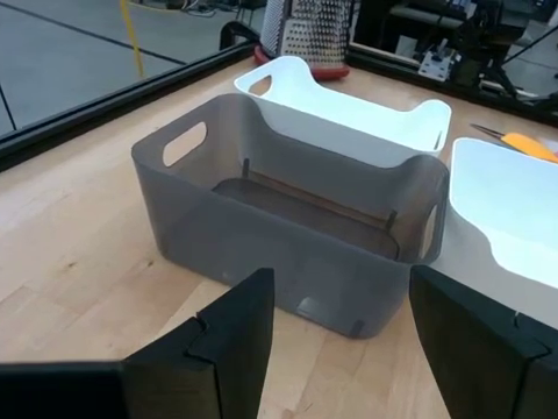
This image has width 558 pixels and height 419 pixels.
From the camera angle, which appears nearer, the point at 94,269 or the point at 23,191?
the point at 94,269

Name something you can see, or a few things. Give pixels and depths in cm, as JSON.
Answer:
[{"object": "dark-brown bin", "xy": [277, 221], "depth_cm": 20.6}]

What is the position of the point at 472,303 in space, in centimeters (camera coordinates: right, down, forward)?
(4.1, 2.0, 7.6)

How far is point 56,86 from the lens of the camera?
249.5 centimetres

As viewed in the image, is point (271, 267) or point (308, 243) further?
point (271, 267)

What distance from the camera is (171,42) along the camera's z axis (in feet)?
11.358

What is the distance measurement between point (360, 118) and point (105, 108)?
0.279 meters

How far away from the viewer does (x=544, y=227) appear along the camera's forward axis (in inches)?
13.19

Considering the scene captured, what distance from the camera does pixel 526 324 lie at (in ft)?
0.216

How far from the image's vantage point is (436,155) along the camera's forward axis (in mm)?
292

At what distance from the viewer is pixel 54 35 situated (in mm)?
3186

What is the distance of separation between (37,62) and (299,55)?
9.353ft

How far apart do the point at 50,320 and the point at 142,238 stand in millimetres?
82

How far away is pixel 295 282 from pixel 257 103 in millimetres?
168

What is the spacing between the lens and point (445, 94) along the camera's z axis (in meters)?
0.669

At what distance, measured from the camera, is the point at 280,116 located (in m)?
0.326

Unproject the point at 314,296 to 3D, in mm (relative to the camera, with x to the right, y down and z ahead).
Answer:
(22, 54, 232)

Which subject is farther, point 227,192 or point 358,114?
point 358,114
